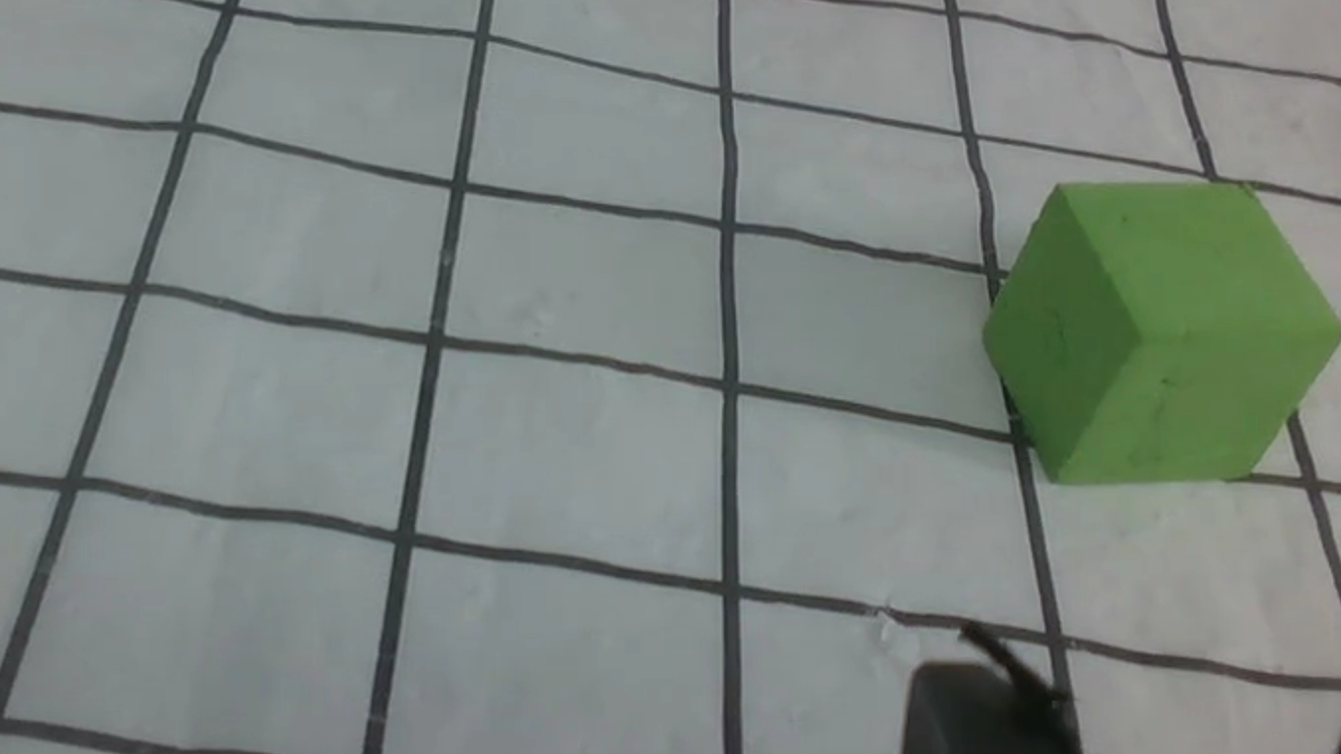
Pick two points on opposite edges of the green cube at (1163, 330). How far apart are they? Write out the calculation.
Real size: about 4.8 cm
Endpoints: (1163, 185), (1163, 479)
Apparent size = 479 - 185 = 294 px
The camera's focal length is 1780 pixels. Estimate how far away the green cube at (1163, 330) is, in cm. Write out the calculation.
Depth = focal length * real size / apparent size = 1780 * 4.8 / 294 = 29.1 cm
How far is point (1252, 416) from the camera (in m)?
0.287
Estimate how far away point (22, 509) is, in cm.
25.9
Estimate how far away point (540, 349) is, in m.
0.298
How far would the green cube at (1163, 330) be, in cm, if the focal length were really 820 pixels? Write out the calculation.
Depth = focal length * real size / apparent size = 820 * 4.8 / 294 = 13.4 cm
